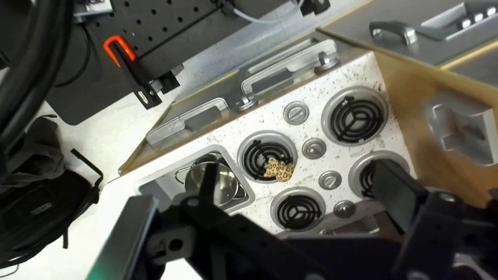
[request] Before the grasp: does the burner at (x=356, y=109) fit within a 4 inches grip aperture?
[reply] no
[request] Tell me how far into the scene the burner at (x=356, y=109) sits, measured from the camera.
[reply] 57.1 centimeters
